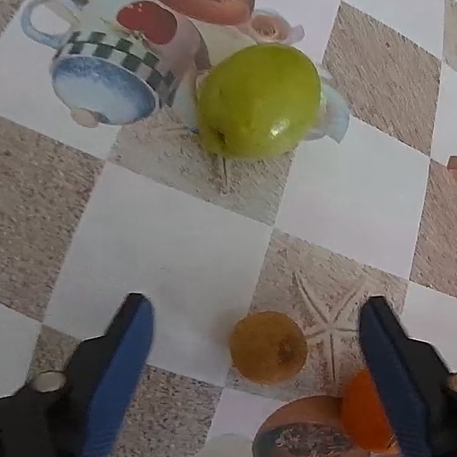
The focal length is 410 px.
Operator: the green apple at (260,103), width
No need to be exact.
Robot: around 43 mm
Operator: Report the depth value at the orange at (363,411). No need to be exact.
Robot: around 125 mm
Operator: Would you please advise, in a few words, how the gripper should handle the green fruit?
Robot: Grip gently to avoid bruising
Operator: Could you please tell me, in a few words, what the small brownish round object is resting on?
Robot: The checkered, patterned surface
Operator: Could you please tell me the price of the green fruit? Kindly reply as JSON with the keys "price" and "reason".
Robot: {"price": null, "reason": "The photo doesn't show what the fruit cost, so I can't tell."}
